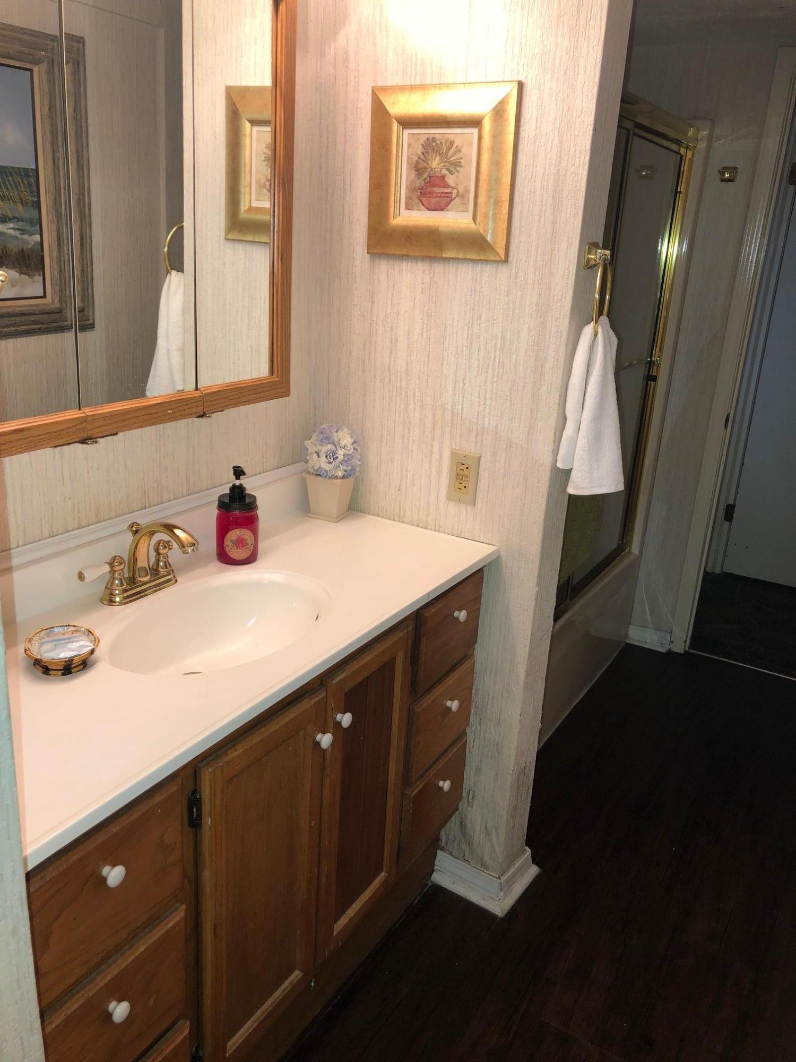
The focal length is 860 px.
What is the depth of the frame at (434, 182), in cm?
170.1
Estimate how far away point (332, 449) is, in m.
1.883
